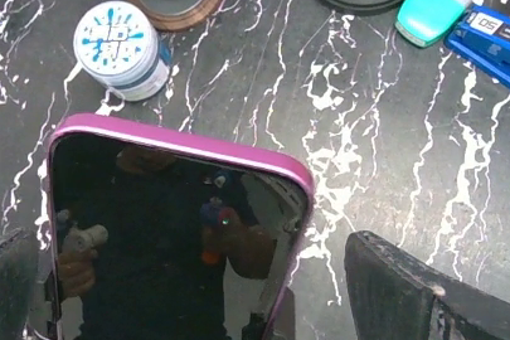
**Say the depth of the blue-and-white tin.**
Approx. 426 mm

**camera to the purple-edged phone distance pls**
Approx. 145 mm

**Give your best guess for how wide the blue-and-white tin is.**
Approx. 62 mm

**How far is the blue-and-white tin seen at (121,53) to the purple-edged phone seen at (181,207)?**
Approx. 307 mm

